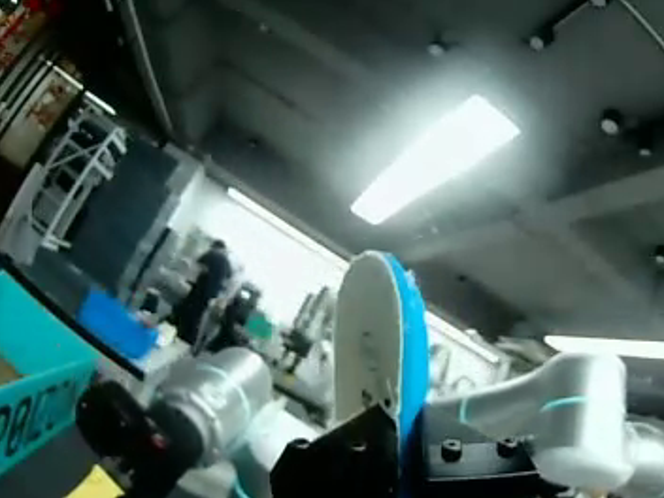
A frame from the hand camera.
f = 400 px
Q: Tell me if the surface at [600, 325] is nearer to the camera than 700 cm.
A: yes
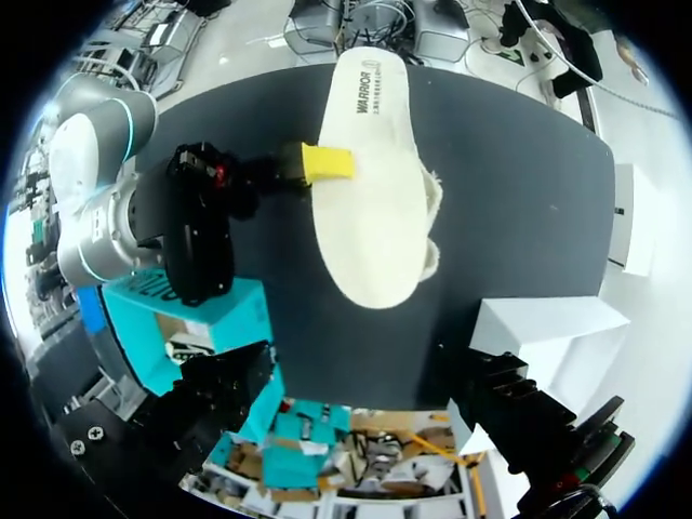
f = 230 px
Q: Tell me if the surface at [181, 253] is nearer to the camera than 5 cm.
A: no
